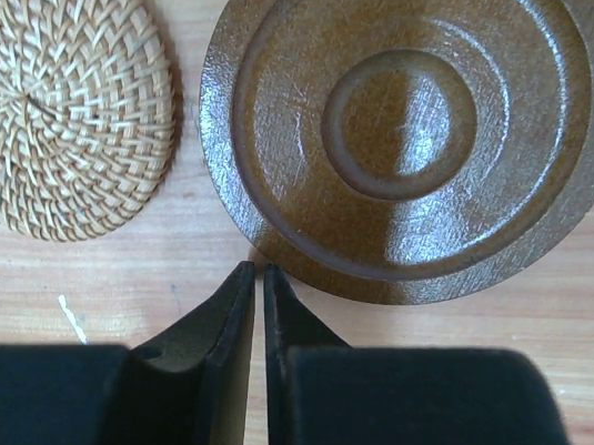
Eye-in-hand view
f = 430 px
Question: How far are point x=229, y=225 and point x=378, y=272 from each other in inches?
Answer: 2.0

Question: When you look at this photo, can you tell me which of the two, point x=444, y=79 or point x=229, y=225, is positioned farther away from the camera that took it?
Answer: point x=229, y=225

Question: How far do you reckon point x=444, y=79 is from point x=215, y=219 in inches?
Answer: 3.2

